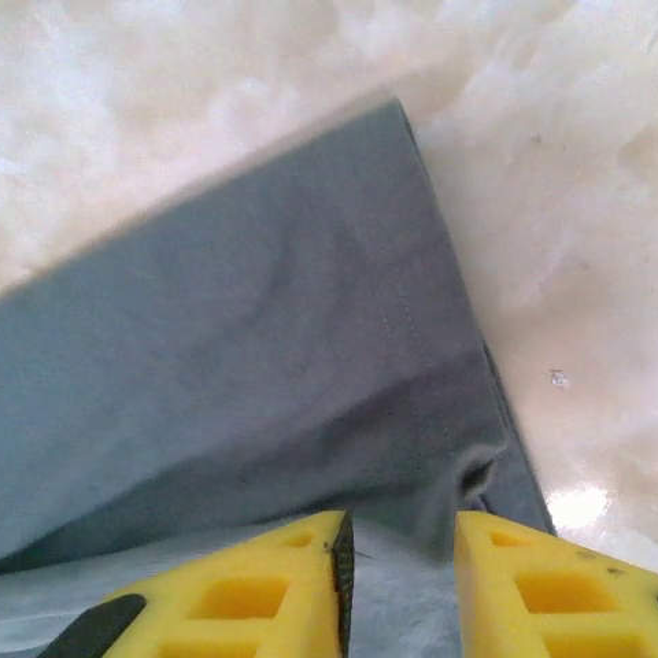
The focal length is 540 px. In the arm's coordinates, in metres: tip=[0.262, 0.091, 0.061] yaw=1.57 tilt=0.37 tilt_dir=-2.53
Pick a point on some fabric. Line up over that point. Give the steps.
Fabric: pixel (266, 355)
Where the gripper would land: (443, 438)
Offset right in the picture ≈ -0.049 m
Offset up in the picture ≈ 0.021 m
Picture right, in the arm's axes = (cos(yaw), sin(yaw)) = (cos(1.57), sin(1.57)) = (0.001, 1.000)
Picture up, in the arm's axes = (-sin(yaw), cos(yaw)) = (-1.000, 0.001)
Move = offset right × picture right + offset up × picture up = -0.049 × (0.001, 1.000) + 0.021 × (-1.000, 0.001) = (-0.021, -0.049) m
New position = tip + move = (0.262, 0.091) + (-0.021, -0.049) = (0.241, 0.042) m
Distance to move = √((-0.021)² + (-0.049)²) = 0.053 m
Lined up before moving (within 0.02 m)? 0.053 ≥ 0.02, so no
